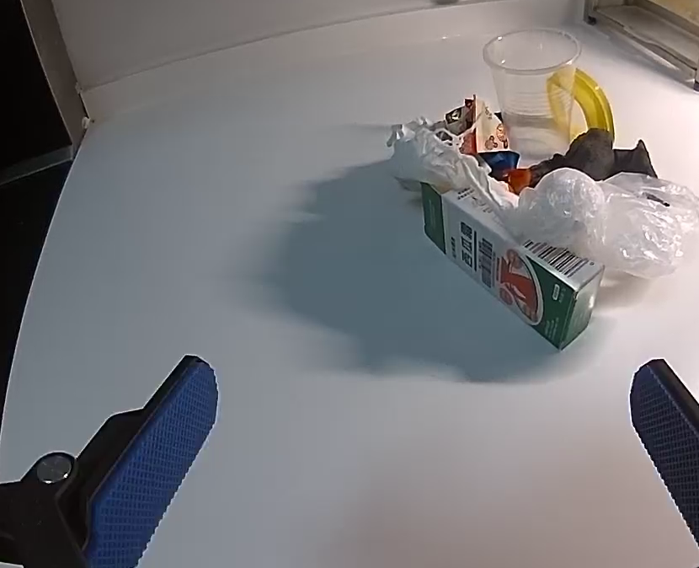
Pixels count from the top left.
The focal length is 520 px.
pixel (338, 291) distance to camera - 0.316 meters.
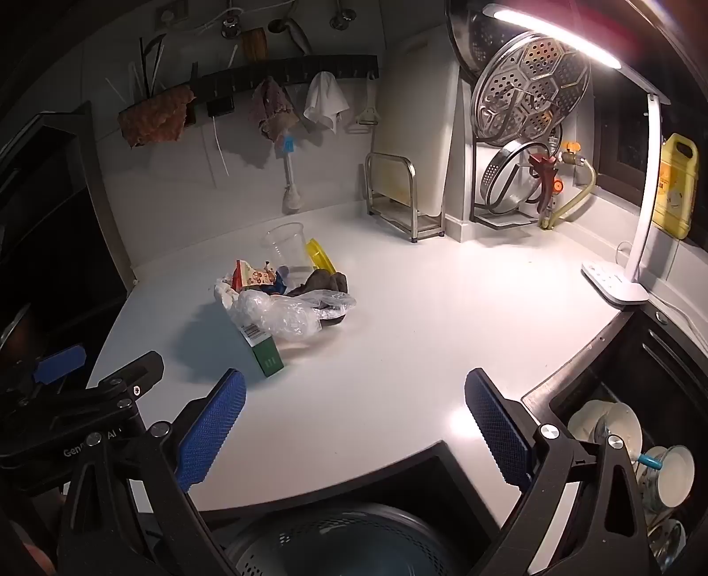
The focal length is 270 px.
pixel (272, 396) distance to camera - 0.266 meters.
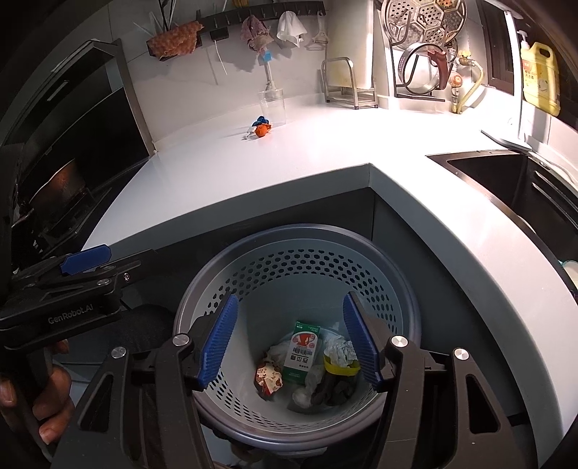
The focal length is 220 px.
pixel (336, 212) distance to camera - 0.314 meters.
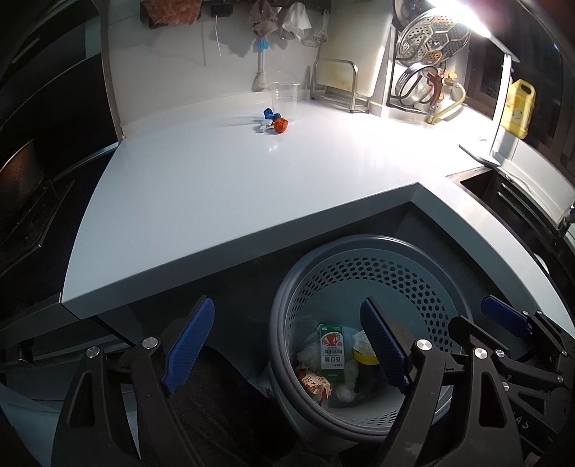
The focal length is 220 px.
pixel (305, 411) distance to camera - 0.150 meters.
